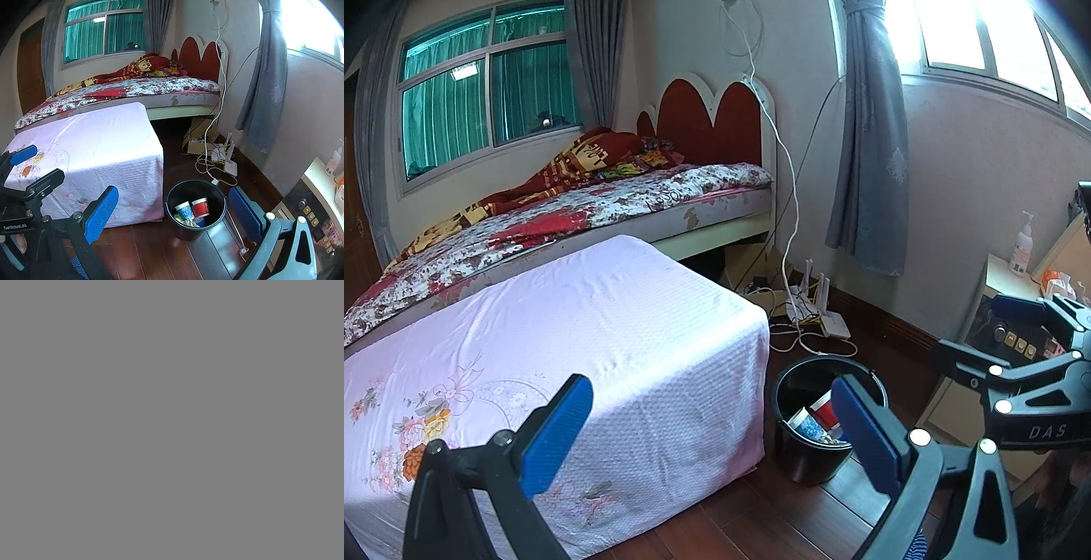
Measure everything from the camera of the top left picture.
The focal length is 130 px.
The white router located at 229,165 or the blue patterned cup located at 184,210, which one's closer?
the blue patterned cup
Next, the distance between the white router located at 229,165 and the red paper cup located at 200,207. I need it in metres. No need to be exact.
~0.51 metres
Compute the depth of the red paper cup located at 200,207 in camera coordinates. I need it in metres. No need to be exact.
~0.53 metres
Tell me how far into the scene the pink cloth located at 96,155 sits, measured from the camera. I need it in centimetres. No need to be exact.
~37 centimetres
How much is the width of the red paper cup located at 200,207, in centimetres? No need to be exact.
~7 centimetres
